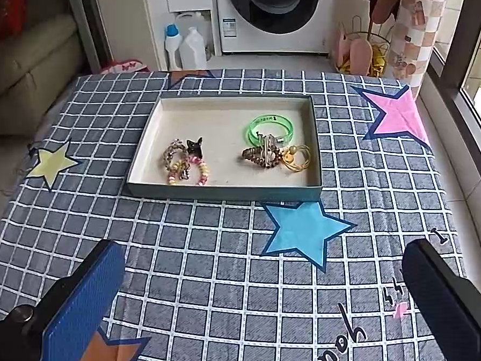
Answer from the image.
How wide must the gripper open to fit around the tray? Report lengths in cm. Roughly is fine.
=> 30
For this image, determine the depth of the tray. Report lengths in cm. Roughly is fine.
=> 60
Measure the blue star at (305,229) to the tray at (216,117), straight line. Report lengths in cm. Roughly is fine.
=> 27
